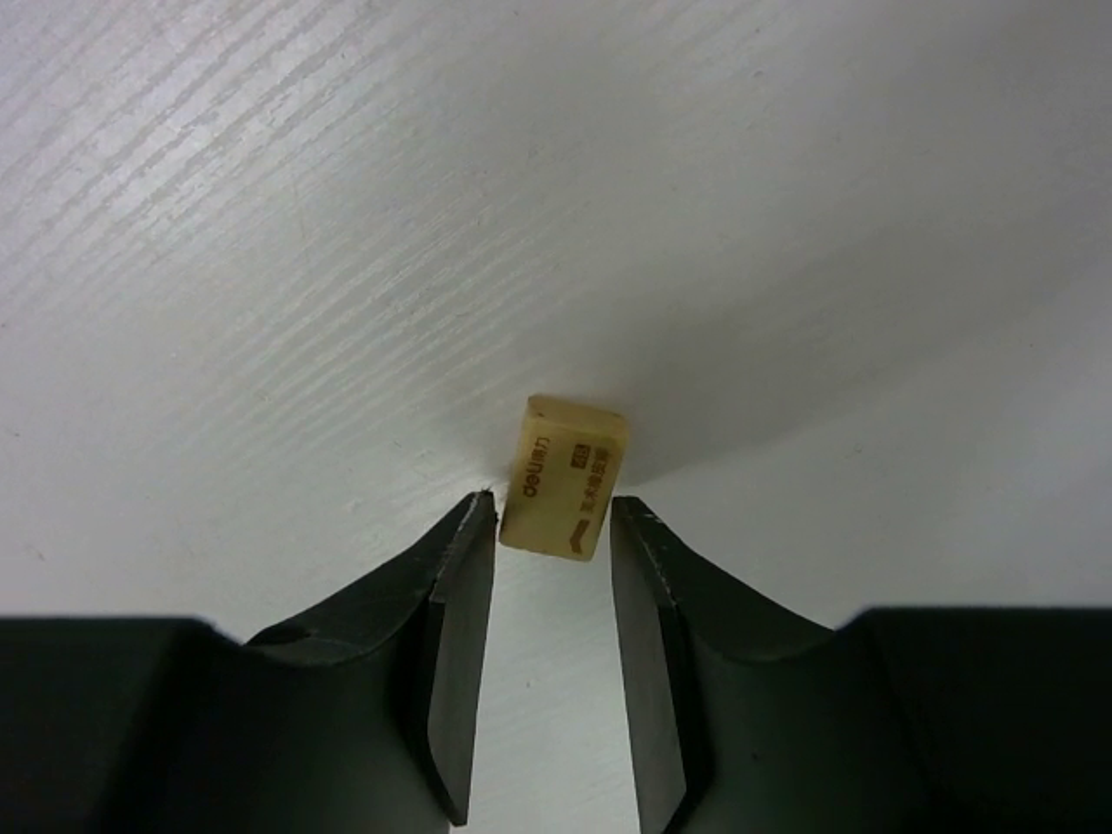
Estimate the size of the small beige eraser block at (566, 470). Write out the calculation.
Actual size ~ 3.3 cm
Edges: (547, 553), (581, 406)
Apparent size = sqrt((581 - 547)**2 + (553 - 406)**2) = 151 px
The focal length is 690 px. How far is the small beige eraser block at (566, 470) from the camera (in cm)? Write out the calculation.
Distance = focal length * actual size / apparent size = 690 * 3.3 / 151 = 15.1 cm
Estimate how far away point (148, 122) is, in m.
0.128
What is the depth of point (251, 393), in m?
0.151
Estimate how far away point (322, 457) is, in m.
0.157
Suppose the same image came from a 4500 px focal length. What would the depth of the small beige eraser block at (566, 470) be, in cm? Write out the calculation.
Distance = focal length * actual size / apparent size = 4500 * 3.3 / 151 = 98.3 cm
